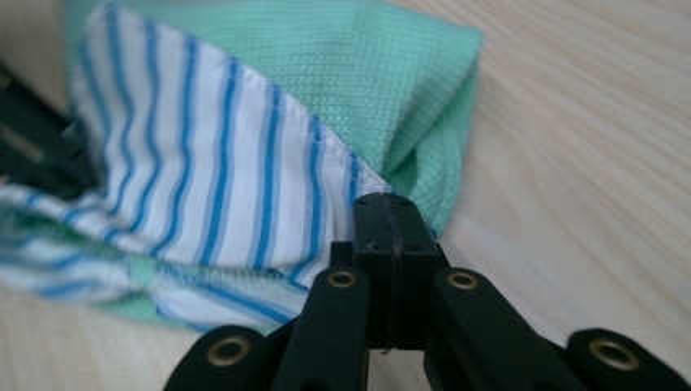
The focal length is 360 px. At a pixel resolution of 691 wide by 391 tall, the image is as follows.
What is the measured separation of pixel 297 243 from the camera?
9.5 centimetres

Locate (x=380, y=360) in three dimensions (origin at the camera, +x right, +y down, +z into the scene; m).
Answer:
(0.010, 0.046, 0.097)

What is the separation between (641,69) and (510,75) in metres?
0.052

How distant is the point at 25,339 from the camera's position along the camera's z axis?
4.55 inches

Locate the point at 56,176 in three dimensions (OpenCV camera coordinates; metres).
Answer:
(-0.096, -0.006, 0.117)

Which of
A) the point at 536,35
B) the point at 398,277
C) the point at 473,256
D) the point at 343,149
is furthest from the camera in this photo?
the point at 536,35

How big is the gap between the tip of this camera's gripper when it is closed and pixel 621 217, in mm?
86

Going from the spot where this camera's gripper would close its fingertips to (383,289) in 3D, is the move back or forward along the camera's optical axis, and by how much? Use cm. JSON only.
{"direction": "back", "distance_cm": 3.9}

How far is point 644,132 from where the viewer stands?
132 mm

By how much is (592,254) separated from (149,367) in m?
0.146

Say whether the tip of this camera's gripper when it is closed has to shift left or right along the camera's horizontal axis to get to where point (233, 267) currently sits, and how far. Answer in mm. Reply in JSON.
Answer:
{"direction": "left", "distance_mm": 38}

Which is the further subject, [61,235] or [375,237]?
[61,235]

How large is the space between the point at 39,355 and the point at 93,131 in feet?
0.245

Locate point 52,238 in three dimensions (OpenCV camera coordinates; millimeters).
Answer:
(-83, 12, 100)

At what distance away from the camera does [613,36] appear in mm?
152

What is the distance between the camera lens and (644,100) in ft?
0.453

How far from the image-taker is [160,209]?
0.100 metres

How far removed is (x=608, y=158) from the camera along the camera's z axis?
12.9 cm

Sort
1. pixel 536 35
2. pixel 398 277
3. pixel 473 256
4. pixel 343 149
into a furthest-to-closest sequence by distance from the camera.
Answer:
pixel 536 35 > pixel 473 256 > pixel 343 149 > pixel 398 277

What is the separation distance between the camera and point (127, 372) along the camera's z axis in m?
0.110

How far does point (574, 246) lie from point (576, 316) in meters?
0.023

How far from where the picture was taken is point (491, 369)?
0.155 feet

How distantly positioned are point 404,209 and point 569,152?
0.083m

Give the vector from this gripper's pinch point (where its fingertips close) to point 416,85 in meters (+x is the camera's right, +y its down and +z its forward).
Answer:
(0.014, -0.041, 0.000)

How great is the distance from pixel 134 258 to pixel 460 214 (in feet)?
0.330

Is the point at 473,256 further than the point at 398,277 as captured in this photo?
Yes
